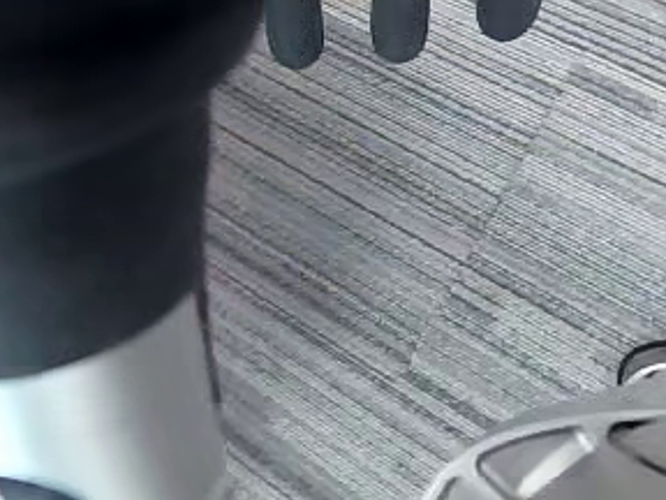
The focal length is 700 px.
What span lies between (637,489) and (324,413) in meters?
0.506

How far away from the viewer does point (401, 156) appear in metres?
0.570

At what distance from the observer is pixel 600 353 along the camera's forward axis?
0.528 meters

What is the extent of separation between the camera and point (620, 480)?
10.8 cm

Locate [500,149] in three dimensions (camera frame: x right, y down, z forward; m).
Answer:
(0.130, -0.079, 0.546)

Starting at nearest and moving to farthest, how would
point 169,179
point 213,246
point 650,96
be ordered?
point 169,179 → point 650,96 → point 213,246

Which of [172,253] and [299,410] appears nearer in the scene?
[172,253]

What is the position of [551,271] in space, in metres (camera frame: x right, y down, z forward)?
(0.165, 0.016, 0.537)

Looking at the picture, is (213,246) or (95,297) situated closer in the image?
(95,297)

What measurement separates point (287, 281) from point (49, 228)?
0.558m

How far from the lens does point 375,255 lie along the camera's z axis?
0.578 m

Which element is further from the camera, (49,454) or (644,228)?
(644,228)

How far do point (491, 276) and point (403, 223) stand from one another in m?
0.081

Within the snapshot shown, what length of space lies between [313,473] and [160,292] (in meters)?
0.576

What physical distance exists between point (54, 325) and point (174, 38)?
0.022 metres

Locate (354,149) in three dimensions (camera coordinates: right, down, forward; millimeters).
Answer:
(18, -85, 582)

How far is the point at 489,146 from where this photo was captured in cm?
54.9

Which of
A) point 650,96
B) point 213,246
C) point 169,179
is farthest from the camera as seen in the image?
point 213,246

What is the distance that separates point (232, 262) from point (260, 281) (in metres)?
0.031

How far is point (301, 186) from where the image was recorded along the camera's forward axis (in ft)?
1.959

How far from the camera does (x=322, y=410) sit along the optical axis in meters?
0.597

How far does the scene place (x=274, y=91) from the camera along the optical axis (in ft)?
1.979

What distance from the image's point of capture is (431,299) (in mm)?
565
